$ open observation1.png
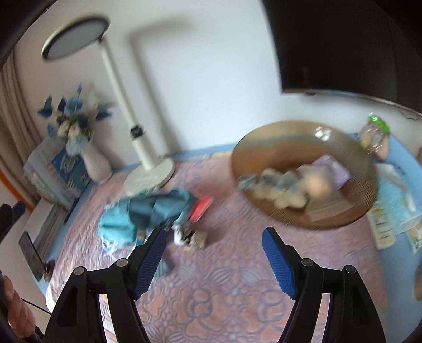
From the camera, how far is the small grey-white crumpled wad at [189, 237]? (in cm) 24.5
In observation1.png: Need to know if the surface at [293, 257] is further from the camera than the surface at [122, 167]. nope
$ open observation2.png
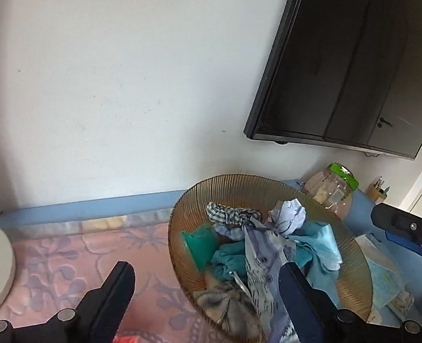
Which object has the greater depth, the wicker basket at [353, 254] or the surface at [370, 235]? surface at [370, 235]
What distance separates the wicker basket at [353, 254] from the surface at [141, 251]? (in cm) 29.0
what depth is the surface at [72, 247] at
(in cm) 25.9
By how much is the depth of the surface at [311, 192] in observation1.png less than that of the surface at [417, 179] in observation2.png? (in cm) 147.5
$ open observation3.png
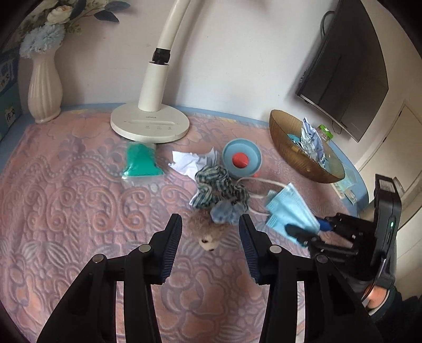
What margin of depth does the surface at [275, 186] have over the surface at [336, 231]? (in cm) 11.2
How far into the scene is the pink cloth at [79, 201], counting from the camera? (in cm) 14.2
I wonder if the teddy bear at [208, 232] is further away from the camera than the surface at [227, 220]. yep
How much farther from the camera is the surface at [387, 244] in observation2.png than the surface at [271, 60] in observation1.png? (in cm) 12.0
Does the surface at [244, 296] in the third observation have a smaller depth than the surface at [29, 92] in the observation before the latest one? yep
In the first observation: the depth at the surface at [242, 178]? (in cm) 24.1
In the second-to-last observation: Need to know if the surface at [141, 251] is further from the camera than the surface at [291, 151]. nope
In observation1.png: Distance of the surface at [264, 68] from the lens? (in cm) 29.9
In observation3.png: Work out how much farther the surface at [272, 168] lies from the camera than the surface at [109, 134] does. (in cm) 9.6
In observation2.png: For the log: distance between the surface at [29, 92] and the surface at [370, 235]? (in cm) 55.6
